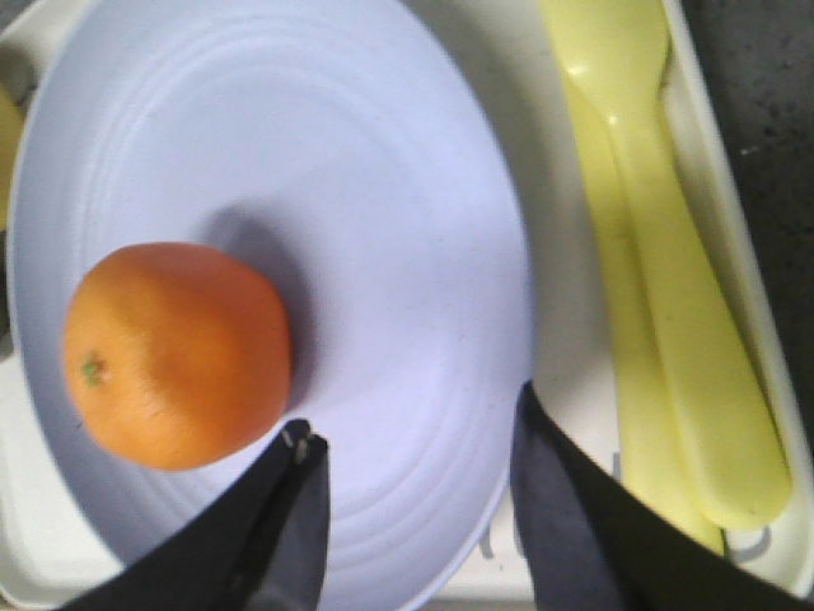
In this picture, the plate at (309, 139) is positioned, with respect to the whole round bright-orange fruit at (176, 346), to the right.
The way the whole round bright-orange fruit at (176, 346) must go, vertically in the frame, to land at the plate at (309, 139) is up.
